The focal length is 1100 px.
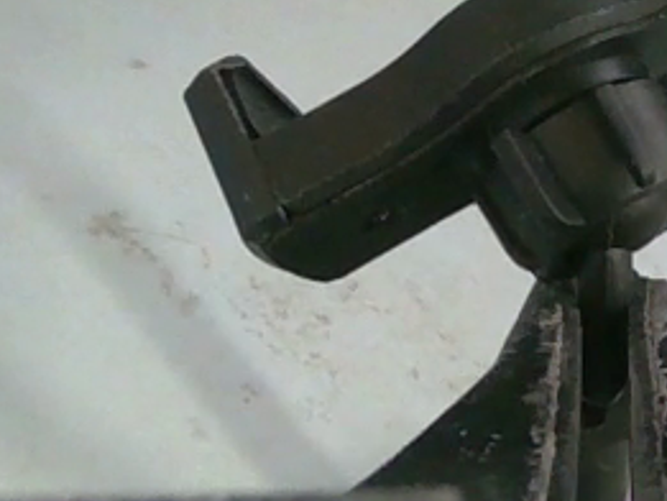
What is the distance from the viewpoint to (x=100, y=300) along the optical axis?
0.39 m

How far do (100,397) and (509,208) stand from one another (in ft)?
0.87

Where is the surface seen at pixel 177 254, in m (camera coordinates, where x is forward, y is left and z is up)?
(0.396, 0.049, -0.001)

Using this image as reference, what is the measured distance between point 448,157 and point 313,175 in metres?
0.01

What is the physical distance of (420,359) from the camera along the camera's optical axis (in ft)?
1.23

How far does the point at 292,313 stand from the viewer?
38.5 centimetres

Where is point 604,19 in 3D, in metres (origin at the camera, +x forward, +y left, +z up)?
(0.115, -0.029, 0.025)

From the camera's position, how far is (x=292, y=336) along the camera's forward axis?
38.0 cm

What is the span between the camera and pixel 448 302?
38.6 cm

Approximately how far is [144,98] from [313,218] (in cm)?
31.2

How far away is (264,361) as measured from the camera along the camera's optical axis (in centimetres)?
37.5

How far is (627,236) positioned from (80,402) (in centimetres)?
27.2

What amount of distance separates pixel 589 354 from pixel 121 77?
343 mm

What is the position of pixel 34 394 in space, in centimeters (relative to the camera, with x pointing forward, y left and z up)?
(37.1, 8.6, -4.3)

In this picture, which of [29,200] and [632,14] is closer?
[632,14]

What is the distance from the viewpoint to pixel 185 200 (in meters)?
0.41

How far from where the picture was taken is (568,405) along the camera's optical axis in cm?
9.7

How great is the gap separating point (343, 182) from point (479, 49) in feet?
0.07

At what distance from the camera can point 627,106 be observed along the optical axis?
0.392ft
